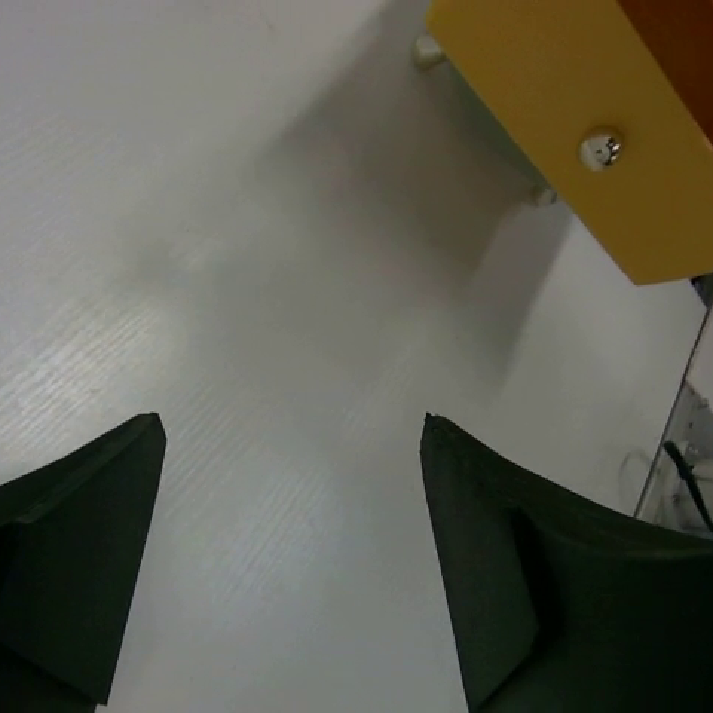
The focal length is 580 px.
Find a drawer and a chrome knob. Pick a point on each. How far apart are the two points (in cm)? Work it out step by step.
Drawer: at (563, 70), depth: about 29.3 cm
Chrome knob: at (599, 152), depth: about 30.5 cm
Difference across the image: about 4.4 cm
Depth difference = 30.5 - 29.3 = 1.2 cm
Distance = sqrt(difference across the image^2 + depth difference^2) = sqrt(4.4^2 + 1.2^2) = 4.6 cm
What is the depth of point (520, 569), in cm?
8.0
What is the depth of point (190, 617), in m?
0.29
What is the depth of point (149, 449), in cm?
14.2
